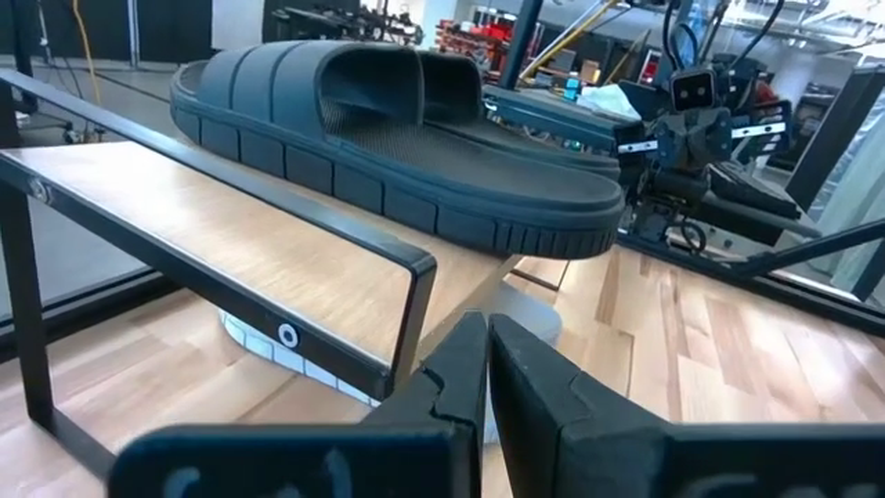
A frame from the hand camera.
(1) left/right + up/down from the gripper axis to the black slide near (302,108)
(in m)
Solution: 0.078 left and 0.048 up
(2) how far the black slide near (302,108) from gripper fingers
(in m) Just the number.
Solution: 0.152
